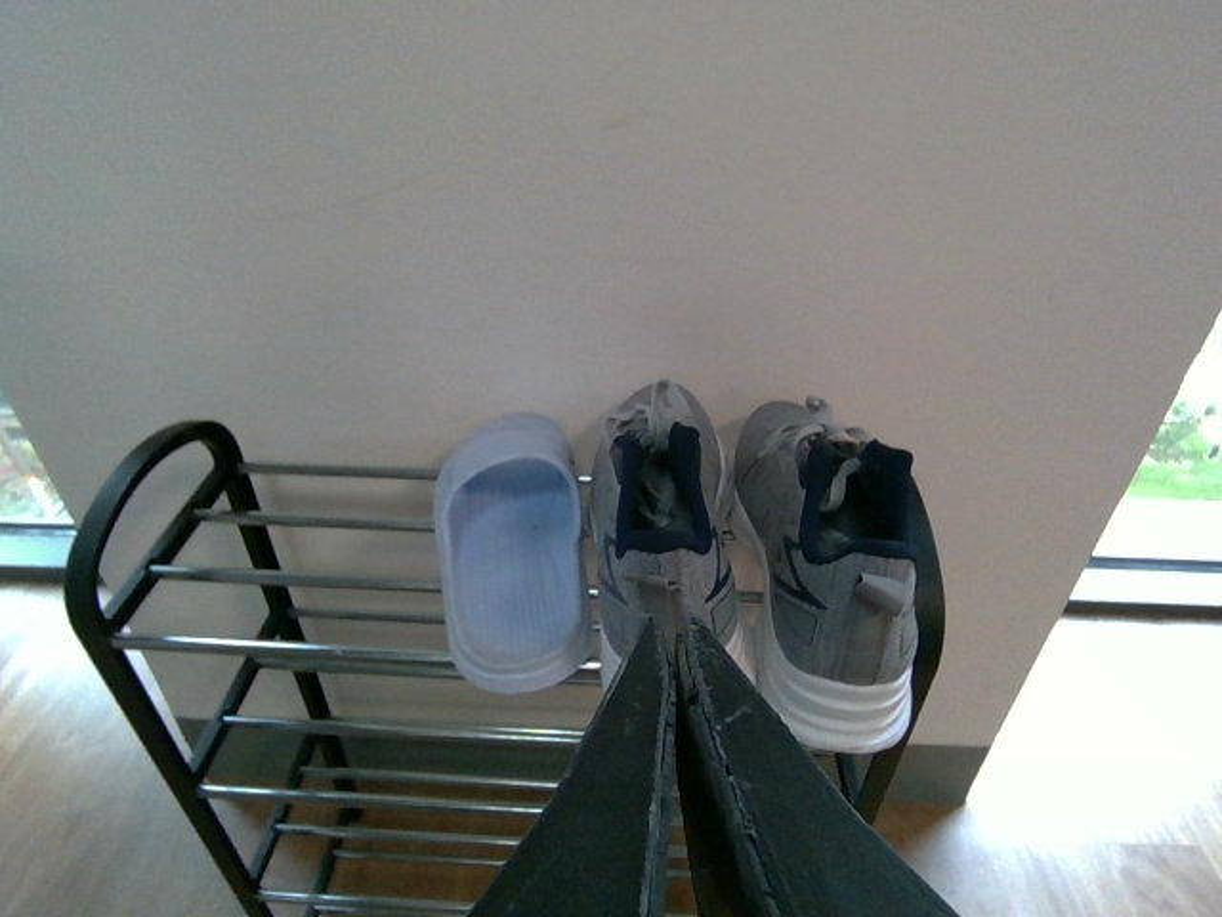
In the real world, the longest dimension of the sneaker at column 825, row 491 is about 18.7cm.
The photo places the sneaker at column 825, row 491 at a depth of 39.0cm.
